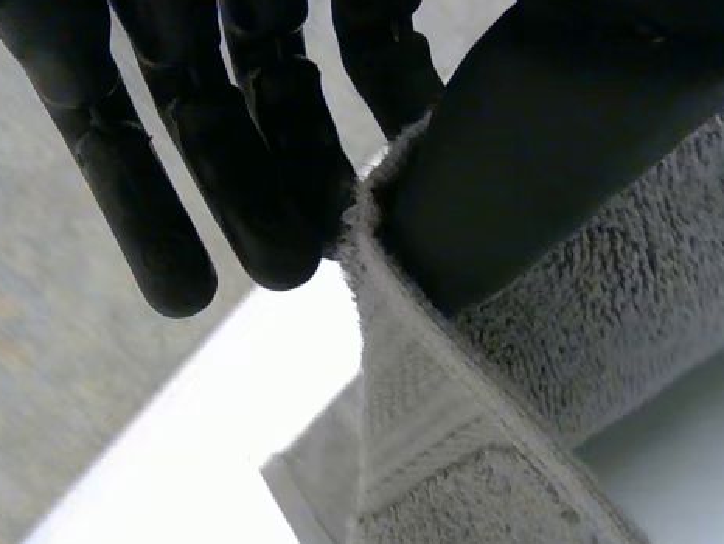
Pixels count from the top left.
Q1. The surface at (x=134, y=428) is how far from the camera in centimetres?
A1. Maybe 69.5 centimeters.

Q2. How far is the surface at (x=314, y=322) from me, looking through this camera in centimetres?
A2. It's 60.9 centimeters away.

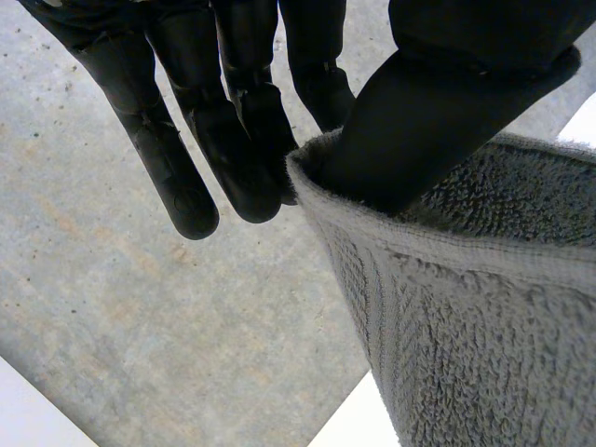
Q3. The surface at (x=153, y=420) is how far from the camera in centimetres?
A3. Maybe 63.3 centimeters.

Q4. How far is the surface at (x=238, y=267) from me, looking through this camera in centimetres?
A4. It's 68.2 centimeters away.

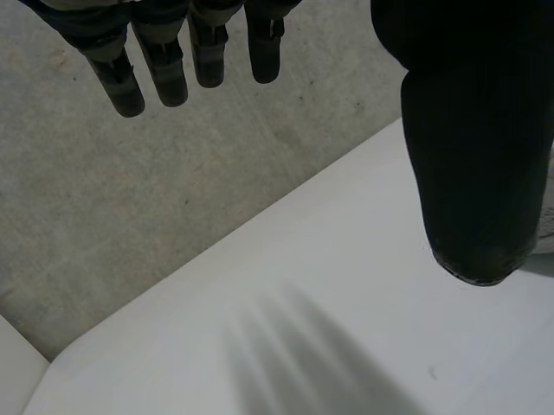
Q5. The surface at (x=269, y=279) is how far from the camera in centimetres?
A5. Maybe 46.1 centimeters.

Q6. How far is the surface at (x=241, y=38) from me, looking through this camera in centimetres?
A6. It's 64.4 centimeters away.

